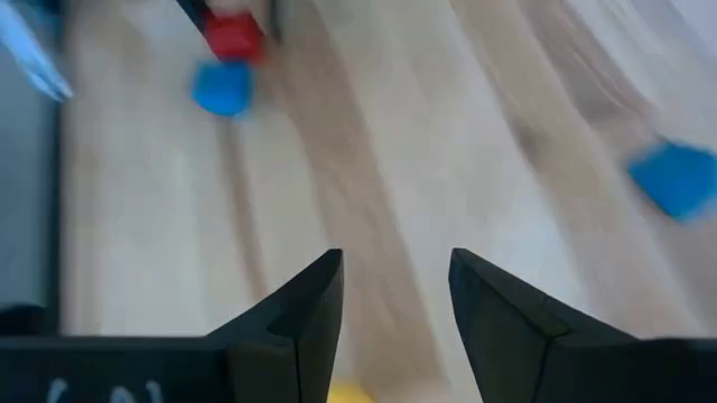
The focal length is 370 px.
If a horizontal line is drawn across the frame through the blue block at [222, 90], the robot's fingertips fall below it.
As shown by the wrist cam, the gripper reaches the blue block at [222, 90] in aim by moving up.
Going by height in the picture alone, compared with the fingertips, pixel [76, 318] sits lower.
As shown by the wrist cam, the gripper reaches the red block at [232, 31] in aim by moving up.
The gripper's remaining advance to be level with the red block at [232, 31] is 195 mm.
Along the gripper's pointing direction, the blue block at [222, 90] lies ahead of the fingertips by 172 mm.
